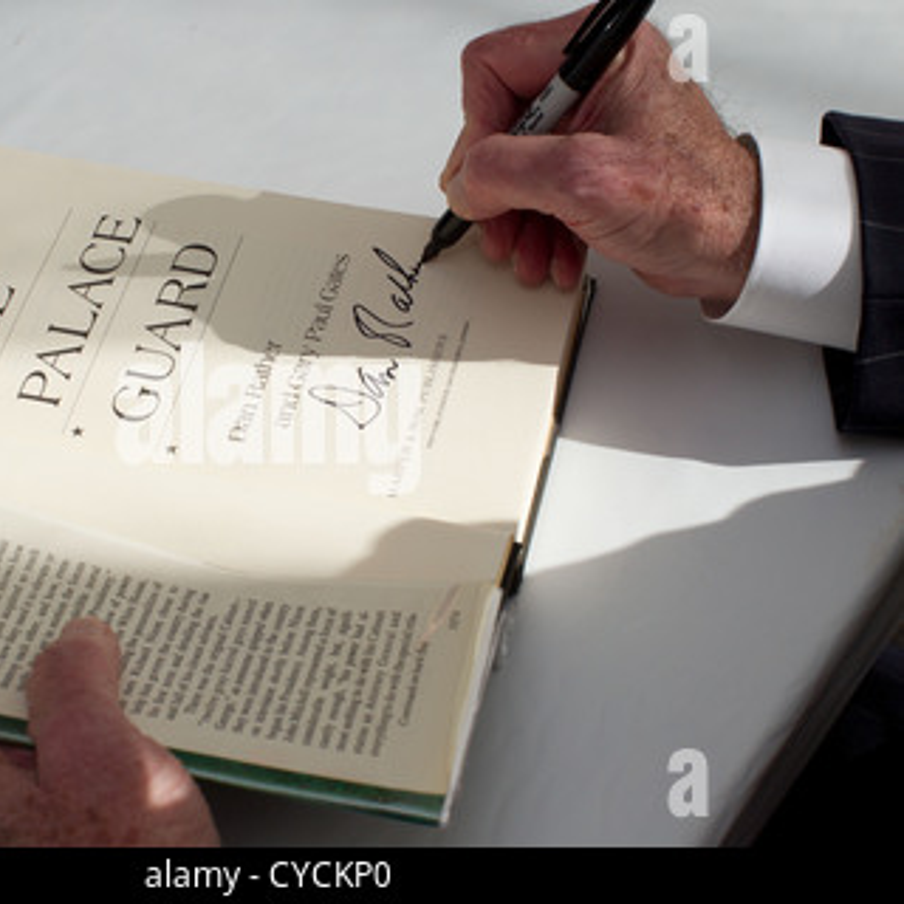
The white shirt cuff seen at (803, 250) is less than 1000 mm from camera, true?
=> Yes.
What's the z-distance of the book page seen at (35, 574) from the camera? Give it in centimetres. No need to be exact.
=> Around 65 cm.
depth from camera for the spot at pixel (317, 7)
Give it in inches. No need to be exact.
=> Around 35 in.
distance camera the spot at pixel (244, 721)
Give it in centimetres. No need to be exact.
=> Around 62 cm.
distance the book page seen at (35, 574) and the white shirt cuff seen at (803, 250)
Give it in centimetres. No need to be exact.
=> Around 28 cm.
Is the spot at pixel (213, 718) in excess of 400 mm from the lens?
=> Yes.
